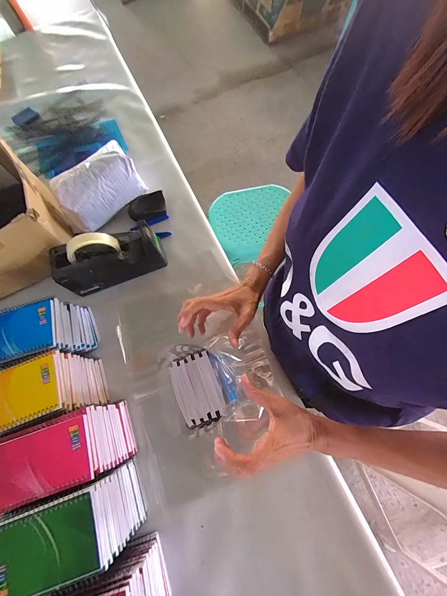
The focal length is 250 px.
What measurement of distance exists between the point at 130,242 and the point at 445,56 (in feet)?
1.531

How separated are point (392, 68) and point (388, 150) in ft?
0.162

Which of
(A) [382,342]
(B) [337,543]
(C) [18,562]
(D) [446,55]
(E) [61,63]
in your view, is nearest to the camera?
(D) [446,55]

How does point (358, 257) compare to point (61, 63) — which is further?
point (61, 63)

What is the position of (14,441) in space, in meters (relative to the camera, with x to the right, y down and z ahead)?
(-0.283, 0.194, 0.345)

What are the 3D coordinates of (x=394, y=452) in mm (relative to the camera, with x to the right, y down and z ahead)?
(196, 178, 293)

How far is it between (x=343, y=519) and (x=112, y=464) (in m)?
0.363

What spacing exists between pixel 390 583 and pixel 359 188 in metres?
0.529

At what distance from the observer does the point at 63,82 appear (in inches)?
30.07

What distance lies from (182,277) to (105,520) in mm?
405

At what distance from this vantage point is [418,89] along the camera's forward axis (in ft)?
0.473

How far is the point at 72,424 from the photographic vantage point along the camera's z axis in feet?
1.149

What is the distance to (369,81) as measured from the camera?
180 mm

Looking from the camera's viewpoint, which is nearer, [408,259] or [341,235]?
[408,259]

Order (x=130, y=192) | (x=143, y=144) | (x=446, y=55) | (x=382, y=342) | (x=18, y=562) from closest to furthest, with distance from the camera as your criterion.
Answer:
(x=446, y=55)
(x=382, y=342)
(x=18, y=562)
(x=130, y=192)
(x=143, y=144)

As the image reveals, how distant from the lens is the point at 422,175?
15.5 centimetres

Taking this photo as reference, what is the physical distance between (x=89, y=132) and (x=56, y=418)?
0.684 m

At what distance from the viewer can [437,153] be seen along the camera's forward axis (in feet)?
0.475

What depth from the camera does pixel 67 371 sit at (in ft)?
1.316

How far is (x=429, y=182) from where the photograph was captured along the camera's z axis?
154mm

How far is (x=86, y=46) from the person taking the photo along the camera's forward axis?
2.706 feet

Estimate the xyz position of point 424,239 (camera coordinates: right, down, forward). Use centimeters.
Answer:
(13.5, -3.9, 17.1)

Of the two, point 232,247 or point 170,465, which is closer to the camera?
point 170,465
